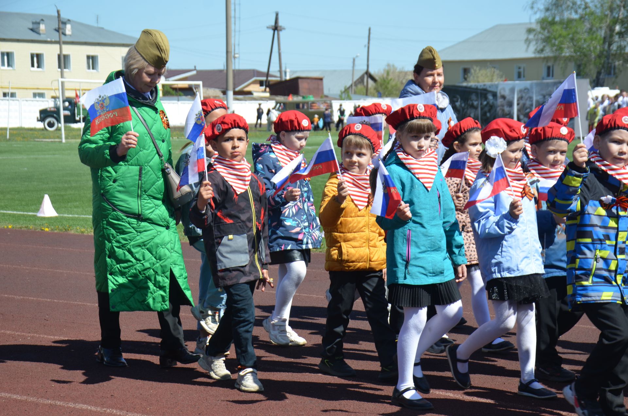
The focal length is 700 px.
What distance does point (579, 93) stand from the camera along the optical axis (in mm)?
6887

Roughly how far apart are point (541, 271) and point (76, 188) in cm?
1507

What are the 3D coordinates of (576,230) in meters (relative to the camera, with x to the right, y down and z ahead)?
(1.54, 0.13, 4.12)

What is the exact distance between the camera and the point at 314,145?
3444 centimetres

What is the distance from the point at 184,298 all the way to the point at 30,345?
1547 millimetres

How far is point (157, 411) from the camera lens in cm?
427

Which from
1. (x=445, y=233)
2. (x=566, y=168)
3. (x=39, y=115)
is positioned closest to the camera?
(x=566, y=168)

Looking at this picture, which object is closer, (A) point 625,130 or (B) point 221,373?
(A) point 625,130

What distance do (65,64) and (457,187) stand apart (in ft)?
233

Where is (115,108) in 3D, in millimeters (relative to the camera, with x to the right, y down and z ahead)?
(-1299, -650, 4605)

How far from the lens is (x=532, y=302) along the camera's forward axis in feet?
14.7

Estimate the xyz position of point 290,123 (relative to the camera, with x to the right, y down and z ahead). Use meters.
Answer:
(-0.18, -0.68, 5.64)

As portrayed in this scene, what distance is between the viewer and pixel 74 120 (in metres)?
47.8

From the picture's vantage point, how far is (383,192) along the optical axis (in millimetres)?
4293

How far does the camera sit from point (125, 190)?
16.0 feet

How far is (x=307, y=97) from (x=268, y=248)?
5813 cm

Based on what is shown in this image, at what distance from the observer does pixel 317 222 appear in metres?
5.91

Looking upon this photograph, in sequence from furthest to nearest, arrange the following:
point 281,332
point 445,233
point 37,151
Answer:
point 37,151 → point 281,332 → point 445,233

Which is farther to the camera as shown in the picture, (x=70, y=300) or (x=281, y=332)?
(x=70, y=300)

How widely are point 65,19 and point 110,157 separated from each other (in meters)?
77.0

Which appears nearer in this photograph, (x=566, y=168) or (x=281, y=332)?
(x=566, y=168)

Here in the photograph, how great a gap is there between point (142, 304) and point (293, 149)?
5.81 feet

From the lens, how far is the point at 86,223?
12.4 meters
